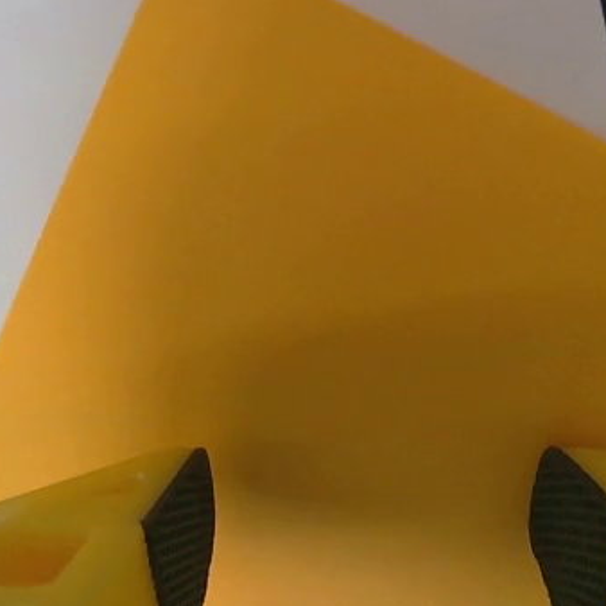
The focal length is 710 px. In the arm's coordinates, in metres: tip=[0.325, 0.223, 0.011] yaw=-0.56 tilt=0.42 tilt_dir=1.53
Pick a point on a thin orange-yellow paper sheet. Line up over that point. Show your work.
Thin orange-yellow paper sheet: at (330, 262)
Where the gripper would land: (382, 473)
Offset right in the image ≈ -0.006 m
Offset up in the image ≈ 0.030 m
Image right, in the arm's axes = (cos(yaw), sin(yaw)) = (cos(-0.56), sin(-0.56)) = (0.847, -0.531)
Image up, in the arm's axes = (-sin(yaw), cos(yaw)) = (0.531, 0.847)
Move = offset right · image right + offset up · image up = -0.006 · (0.847, -0.531) + 0.030 · (0.531, 0.847) = (0.011, 0.029) m
New position = tip + move = (0.325, 0.223) + (0.011, 0.029) = (0.336, 0.252) m
Distance to move = √(0.011² + 0.029²) = 0.031 m
Lined up already (within 0.02 m)? 0.031 ≥ 0.02, so no
